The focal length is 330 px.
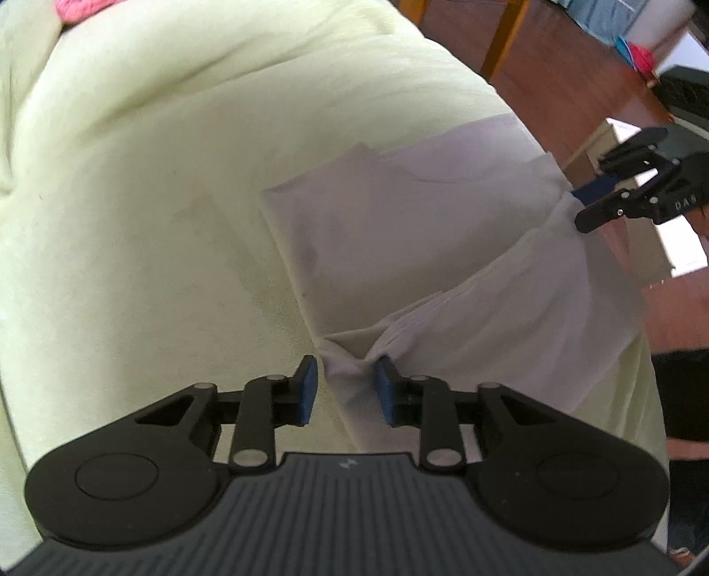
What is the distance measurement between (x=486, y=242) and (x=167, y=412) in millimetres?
219

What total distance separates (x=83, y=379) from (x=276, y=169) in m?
0.220

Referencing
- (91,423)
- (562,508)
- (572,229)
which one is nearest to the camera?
(562,508)

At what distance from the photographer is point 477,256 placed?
0.720ft

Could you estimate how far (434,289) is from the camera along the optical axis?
0.689 feet

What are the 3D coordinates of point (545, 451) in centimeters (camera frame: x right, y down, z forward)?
(4.0, 3.4, 5.5)

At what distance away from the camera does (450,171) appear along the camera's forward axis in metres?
0.242

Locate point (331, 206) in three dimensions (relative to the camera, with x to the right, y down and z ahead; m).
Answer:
(-0.017, -0.058, 0.221)

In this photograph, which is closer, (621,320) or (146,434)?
(146,434)

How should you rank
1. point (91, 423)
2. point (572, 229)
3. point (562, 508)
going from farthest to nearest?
1. point (572, 229)
2. point (91, 423)
3. point (562, 508)

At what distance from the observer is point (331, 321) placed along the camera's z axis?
19.8 centimetres

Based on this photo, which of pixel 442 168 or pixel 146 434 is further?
pixel 442 168

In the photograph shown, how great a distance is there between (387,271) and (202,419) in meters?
0.156

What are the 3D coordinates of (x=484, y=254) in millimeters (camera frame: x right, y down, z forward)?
(92, -26, 220)

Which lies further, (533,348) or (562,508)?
(533,348)

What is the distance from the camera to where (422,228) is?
0.223 m

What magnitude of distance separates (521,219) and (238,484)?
0.255 m

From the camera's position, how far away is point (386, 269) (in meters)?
0.211

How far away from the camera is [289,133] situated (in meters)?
0.240

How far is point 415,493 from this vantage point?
0.164 feet

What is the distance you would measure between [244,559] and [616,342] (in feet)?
0.940

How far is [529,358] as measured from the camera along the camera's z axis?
0.652ft

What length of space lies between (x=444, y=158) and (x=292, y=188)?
125 mm
